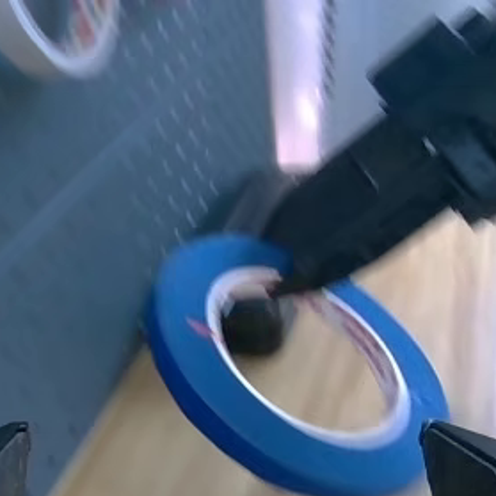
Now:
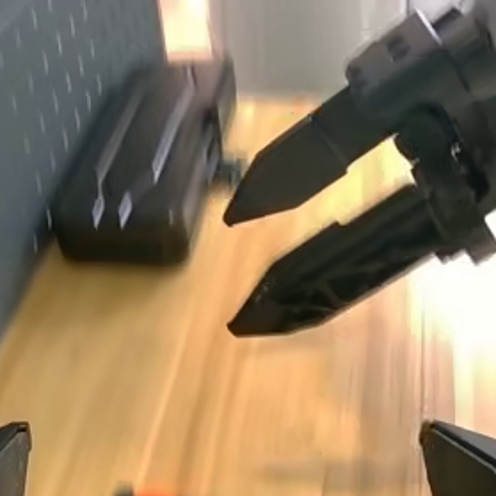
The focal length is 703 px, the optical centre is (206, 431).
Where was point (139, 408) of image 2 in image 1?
[224, 483]
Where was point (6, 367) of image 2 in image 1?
[105, 436]
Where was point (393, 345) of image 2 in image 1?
hidden
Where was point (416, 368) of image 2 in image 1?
out of view
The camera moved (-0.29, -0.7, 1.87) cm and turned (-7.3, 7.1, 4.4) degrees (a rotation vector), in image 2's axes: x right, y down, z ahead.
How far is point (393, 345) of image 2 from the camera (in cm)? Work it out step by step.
In image 1: hidden, so can't triangulate
Estimated depth ~ 37.0 cm
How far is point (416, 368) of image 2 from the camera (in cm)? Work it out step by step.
In image 1: out of view, so can't triangulate
Estimated depth ~ 35.7 cm
